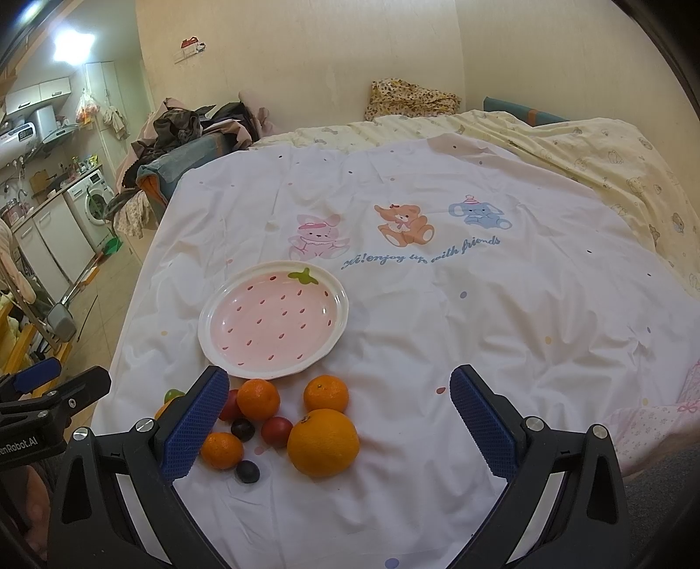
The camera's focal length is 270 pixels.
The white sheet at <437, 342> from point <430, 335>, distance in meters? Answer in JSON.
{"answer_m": 0.013}

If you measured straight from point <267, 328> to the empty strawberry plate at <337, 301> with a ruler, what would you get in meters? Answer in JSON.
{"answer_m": 0.098}

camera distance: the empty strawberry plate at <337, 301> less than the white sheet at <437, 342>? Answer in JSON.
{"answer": false}

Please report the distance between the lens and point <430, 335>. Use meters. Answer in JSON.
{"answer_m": 0.297}

